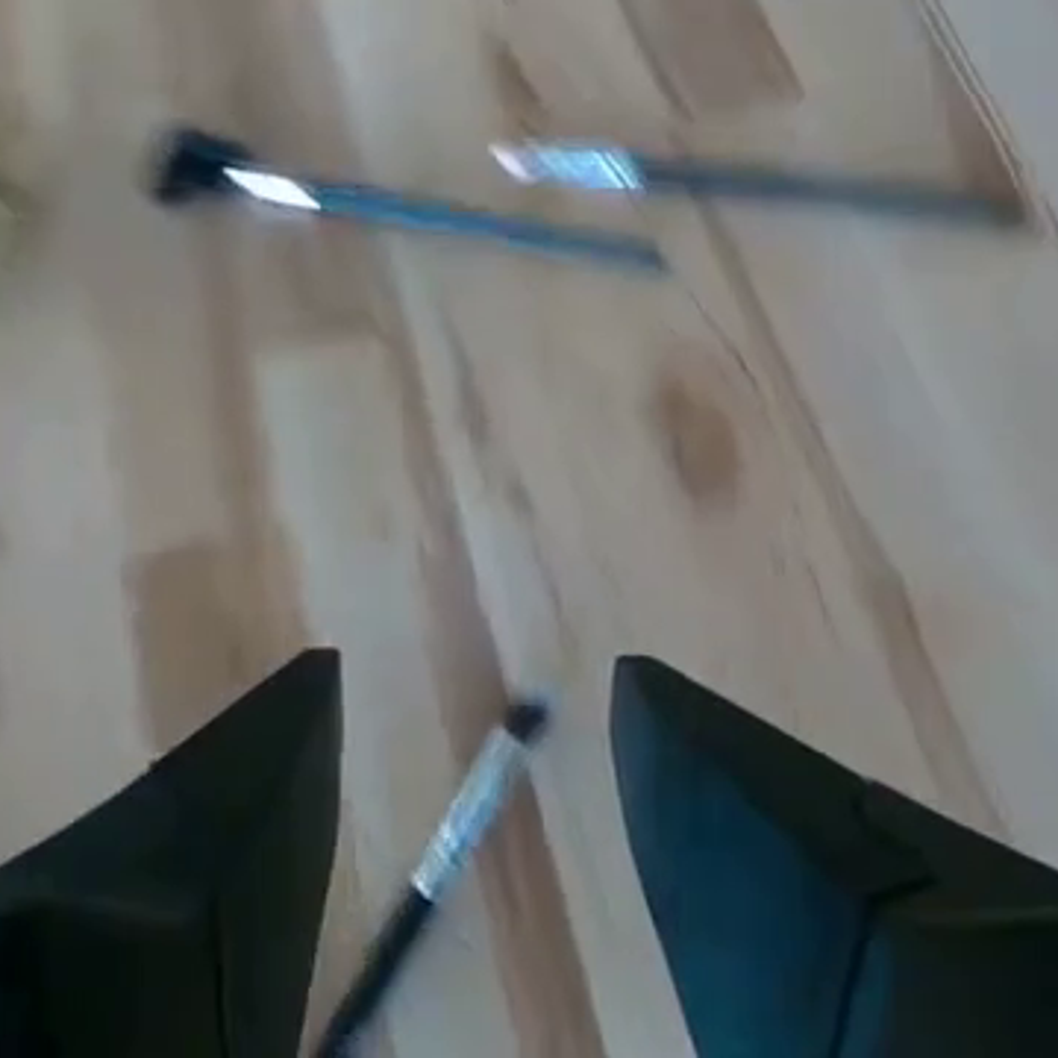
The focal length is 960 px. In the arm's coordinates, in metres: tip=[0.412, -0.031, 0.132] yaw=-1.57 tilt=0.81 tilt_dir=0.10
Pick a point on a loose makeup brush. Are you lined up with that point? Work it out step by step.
Loose makeup brush: at (448, 853)
Spot straight below the gripper: (513, 852)
Error right in the image ≈ -0.014 m
Error up in the image ≈ 0.000 m
Image right, in the arm's axes = (cos(yaw), sin(yaw)) = (cos(-1.57), sin(-1.57)) = (0.001, -1.000)
Image up, in the arm's axes = (-sin(yaw), cos(yaw)) = (1.000, 0.001)
Move = error right × image right + error up × image up = -0.014 × (0.001, -1.000) + 0.000 × (1.000, 0.001) = (0.000, 0.014) m
Target = tip + move = (0.412, -0.031) + (0.000, 0.014) = (0.412, -0.017) m
Distance to move = √(0.000² + 0.014²) = 0.014 m
Lined up (within 0.02 m)? 0.014 < 0.02, so yes
